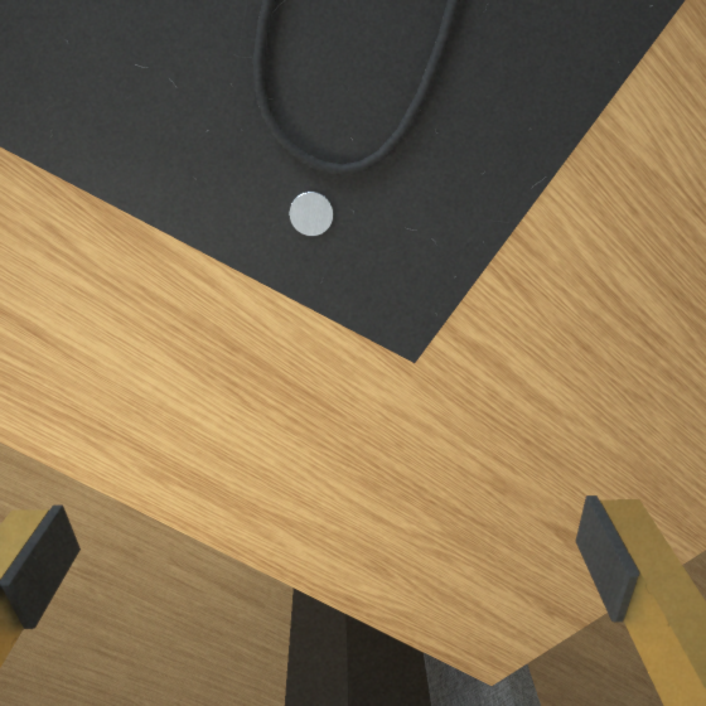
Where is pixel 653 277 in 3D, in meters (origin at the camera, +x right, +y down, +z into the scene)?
(0.192, -0.048, 0.337)

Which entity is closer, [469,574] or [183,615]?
[469,574]

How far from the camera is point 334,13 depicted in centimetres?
26.2

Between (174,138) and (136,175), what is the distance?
31 millimetres

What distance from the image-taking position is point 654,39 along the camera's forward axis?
273 millimetres

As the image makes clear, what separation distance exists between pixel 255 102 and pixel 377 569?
376 millimetres

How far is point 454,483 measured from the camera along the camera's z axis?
0.42 meters

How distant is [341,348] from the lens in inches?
13.95

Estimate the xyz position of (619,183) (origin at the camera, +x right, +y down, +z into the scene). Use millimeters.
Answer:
(156, -99, 308)

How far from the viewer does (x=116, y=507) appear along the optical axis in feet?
4.72

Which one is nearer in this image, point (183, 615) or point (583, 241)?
point (583, 241)

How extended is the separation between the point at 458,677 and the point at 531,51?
173.7cm

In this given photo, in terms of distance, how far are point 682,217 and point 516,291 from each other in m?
0.11

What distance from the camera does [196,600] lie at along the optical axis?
1.63 metres

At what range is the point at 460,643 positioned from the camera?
516 millimetres

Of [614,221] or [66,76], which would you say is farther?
[614,221]

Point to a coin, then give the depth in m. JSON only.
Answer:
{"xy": [312, 213], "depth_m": 0.308}

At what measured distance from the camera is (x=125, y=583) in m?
1.58
